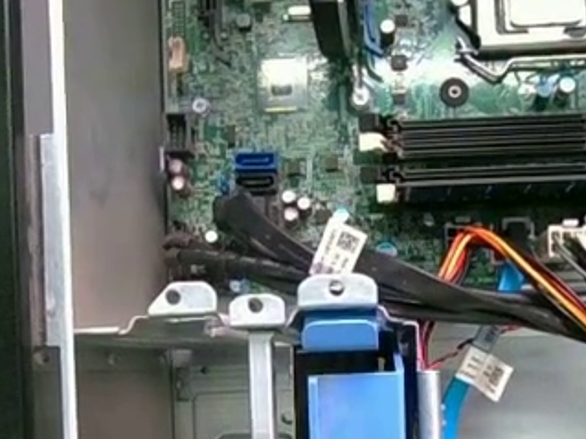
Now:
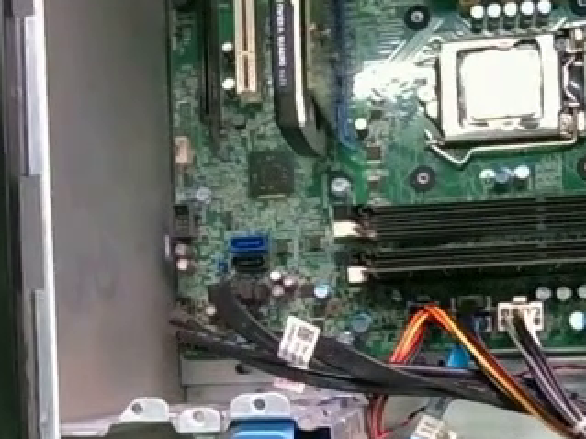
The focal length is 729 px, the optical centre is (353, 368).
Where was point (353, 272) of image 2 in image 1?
[383, 190]
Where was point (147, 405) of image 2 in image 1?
[187, 290]
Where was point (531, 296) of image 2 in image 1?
[581, 221]
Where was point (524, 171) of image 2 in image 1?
[569, 85]
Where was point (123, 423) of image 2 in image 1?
[153, 317]
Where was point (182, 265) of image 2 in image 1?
[178, 184]
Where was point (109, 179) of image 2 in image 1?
[102, 60]
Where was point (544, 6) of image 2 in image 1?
out of view
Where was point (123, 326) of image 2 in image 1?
[117, 240]
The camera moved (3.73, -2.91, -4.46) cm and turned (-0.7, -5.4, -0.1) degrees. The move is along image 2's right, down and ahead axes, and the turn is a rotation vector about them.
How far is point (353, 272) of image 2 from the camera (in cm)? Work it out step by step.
Match in image 1: (383, 190)
Lens distortion: small
Corrected for the turn = (383, 190) rotated by (0.7, 5.4, 0.1) degrees = (453, 179)
Disparity in x = 453 - 353 = 100 px
Pixels from centre = 453 - 353 = 100 px
Depth = (focal length × move right - pixels from centre × move ahead) / disparity = (729 × 3.73 - 100 × (-4.46)) / 100 = (2719.17 - (-446)) / 100 = 3165.17 / 100 = 31.7 cm
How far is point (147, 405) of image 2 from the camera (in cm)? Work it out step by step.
Match in image 1: (187, 290)
Lens distortion: small
Corrected for the turn = (187, 290) rotated by (0.7, 5.4, 0.1) degrees = (258, 282)
Disparity in y = 282 - 405 = -123 px
Pixels from centre = 282 - 368 = -86 px
Depth = (focal length × move down - pixels from centre × move ahead) / disparity = (729 × (-2.91) - (-86) × (-4.46)) / (-123) = (-2121.39 - 383.56) / (-123) = -2504.95 / (-123) = 20.4 cm
